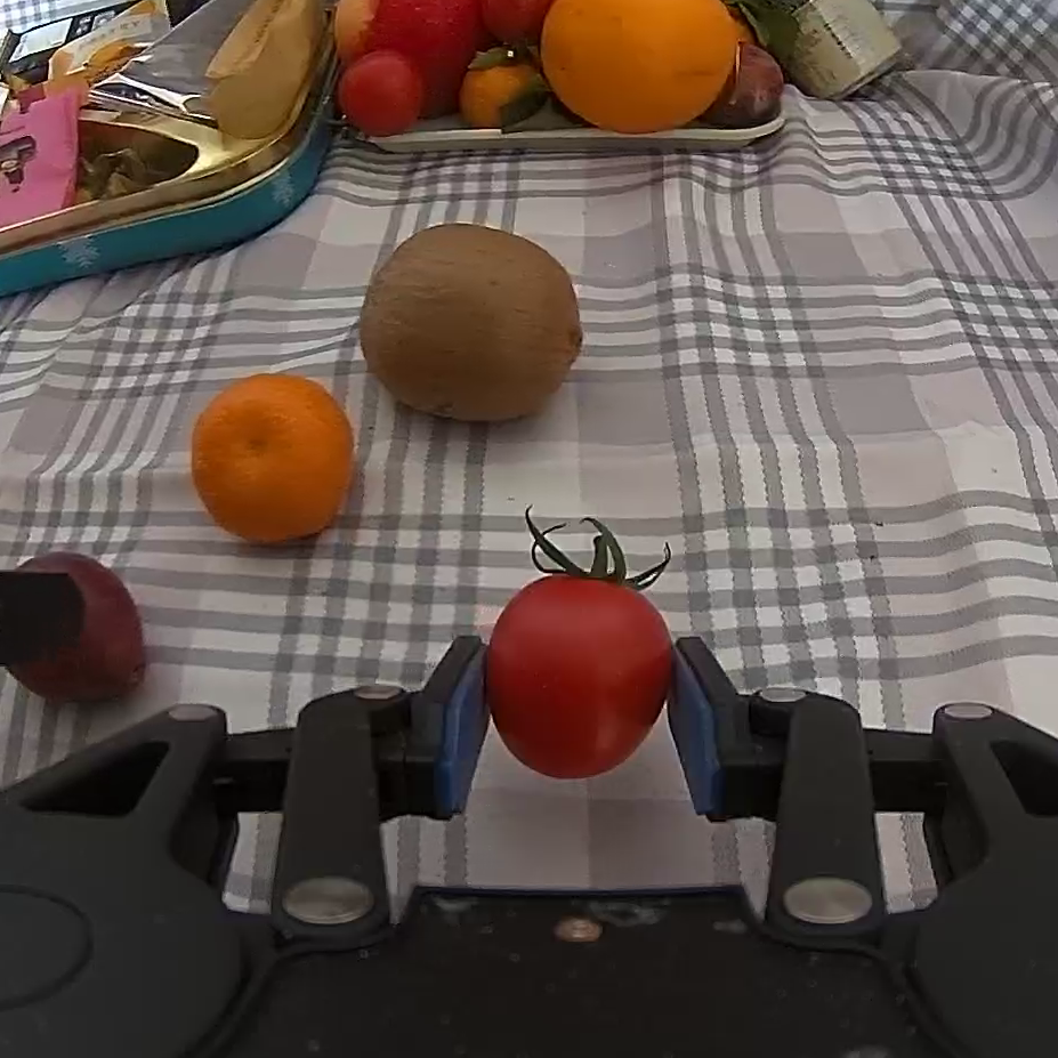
In top-left-origin pixel coordinates, would checking whether the y of the kiwi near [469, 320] is below the y of the red tomato near [576, 660] numerically return true?
Yes
Moving your eyes upward from the bottom of the picture, which do you hit first: the red tomato near [576, 660] or the kiwi?
The red tomato
